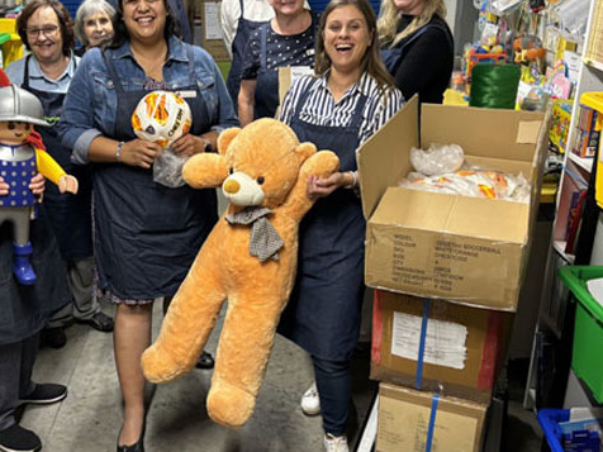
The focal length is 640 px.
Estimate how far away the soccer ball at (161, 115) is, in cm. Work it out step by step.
Endpoints: (130, 119), (192, 119)
Real size ≈ 17.8 cm
Apparent size = 192 − 130 = 62 px
Depth = focal length × real size ÷ apparent size = 640 × 17.8 ÷ 62 = 183.7 cm
